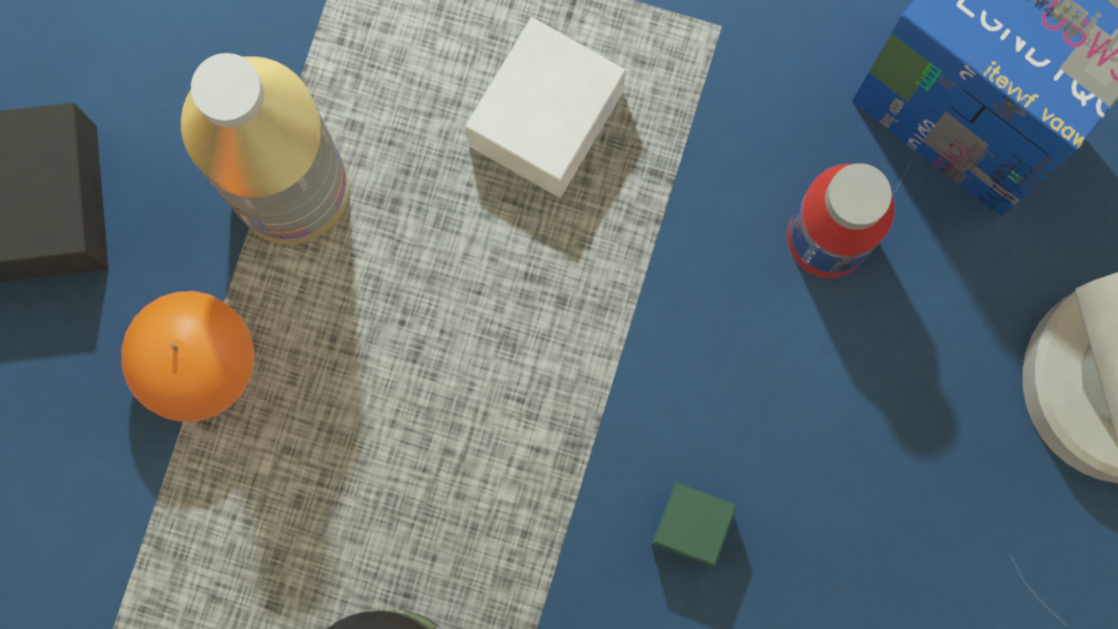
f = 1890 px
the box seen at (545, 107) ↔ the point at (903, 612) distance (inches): 12.8
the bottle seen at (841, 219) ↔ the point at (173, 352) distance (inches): 13.3
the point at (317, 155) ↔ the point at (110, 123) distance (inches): 7.1
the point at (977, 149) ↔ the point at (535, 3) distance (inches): 10.0
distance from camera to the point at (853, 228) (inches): 36.3
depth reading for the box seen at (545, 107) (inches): 38.9
